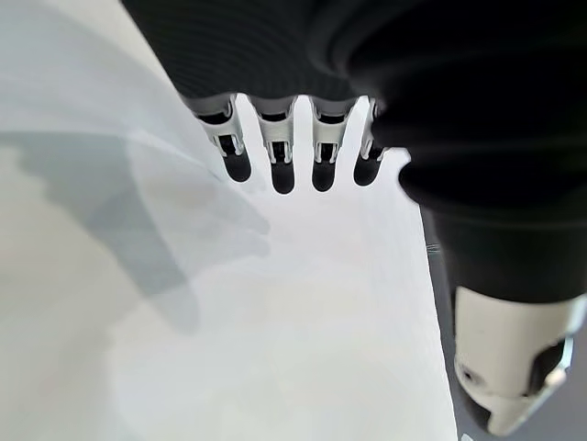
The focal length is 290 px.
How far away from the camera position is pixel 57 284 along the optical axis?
11.9 centimetres

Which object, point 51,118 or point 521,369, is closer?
point 521,369

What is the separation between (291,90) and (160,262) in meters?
0.11

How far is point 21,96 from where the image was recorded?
0.391 ft

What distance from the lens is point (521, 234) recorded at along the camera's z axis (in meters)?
0.05

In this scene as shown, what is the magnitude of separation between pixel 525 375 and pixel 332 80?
82mm

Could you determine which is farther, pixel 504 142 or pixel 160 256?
pixel 160 256

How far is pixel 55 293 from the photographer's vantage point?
0.12 meters

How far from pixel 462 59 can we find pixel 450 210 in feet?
0.08

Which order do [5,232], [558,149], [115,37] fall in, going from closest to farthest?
1. [558,149]
2. [5,232]
3. [115,37]

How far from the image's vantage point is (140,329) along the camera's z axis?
137 mm

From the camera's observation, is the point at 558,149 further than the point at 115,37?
No

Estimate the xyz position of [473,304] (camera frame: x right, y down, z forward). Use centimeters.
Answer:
(4.0, 1.5, 6.6)

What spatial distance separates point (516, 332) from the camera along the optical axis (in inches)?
2.45

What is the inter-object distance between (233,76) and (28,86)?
11.6cm

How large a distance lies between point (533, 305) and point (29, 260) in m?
0.17

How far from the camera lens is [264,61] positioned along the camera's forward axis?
0.205 feet

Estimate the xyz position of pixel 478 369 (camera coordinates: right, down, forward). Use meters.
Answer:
(0.046, 0.034, 0.074)

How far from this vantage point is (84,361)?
0.12m

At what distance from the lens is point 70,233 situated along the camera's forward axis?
0.407 ft

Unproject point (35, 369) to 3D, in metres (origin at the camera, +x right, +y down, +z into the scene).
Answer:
(-0.102, 0.051, 0.110)

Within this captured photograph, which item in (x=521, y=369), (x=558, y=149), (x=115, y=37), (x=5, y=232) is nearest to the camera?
(x=558, y=149)
